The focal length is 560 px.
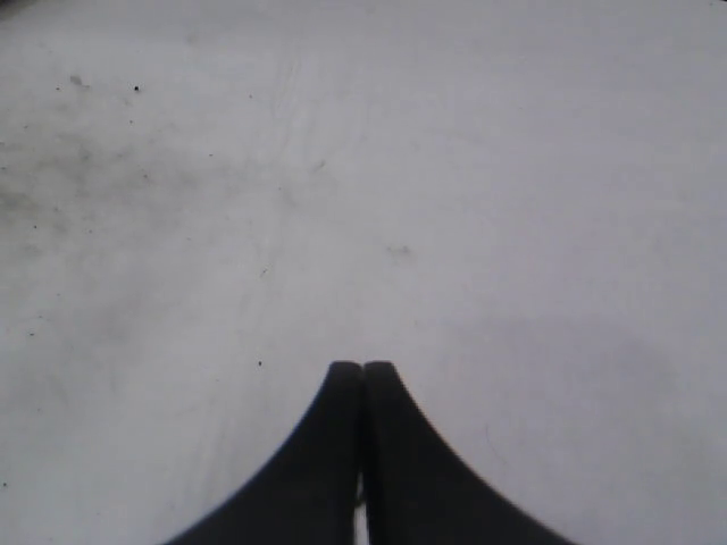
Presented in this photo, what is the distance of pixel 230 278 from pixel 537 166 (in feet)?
0.64

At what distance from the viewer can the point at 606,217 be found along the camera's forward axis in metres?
0.31

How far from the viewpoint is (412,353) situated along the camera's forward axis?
24.1cm

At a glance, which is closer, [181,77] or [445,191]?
[445,191]

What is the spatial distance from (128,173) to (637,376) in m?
0.27

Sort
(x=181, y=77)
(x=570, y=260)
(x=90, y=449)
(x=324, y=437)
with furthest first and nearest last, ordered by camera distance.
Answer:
(x=181, y=77)
(x=570, y=260)
(x=90, y=449)
(x=324, y=437)

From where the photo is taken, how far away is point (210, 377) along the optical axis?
0.23 m

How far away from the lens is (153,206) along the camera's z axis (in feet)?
0.94

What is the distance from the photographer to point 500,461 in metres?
0.21

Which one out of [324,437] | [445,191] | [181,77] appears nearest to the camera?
[324,437]

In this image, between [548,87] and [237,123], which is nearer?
[237,123]

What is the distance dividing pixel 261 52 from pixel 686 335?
315 mm

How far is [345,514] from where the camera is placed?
0.07m

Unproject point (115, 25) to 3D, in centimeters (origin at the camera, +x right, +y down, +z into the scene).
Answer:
(-18.0, -15.9, 40.0)

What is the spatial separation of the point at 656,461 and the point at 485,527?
0.19 metres

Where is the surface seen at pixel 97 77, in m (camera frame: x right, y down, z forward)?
(-0.172, -0.109, 0.356)

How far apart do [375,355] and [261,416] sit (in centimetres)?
5.3

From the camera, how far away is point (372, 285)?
0.865 ft

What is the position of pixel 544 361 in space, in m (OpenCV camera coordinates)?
(0.078, 0.050, 0.244)

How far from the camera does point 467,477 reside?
75mm

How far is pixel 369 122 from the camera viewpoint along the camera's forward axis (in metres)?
0.35

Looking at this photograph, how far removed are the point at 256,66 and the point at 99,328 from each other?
0.22 m

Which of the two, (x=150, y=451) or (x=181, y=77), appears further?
(x=181, y=77)
